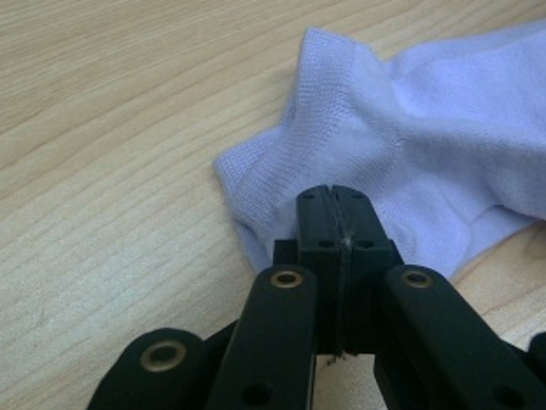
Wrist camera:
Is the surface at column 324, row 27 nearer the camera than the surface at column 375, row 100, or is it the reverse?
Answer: The surface at column 375, row 100.
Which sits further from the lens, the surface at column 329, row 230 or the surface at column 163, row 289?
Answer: The surface at column 163, row 289.
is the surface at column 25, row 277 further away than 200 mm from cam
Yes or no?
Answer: No.
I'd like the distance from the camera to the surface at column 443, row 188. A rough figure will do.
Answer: 103 mm.
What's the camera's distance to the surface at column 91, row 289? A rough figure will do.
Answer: 114 mm.
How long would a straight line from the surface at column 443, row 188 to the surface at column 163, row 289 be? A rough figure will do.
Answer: 86 mm.
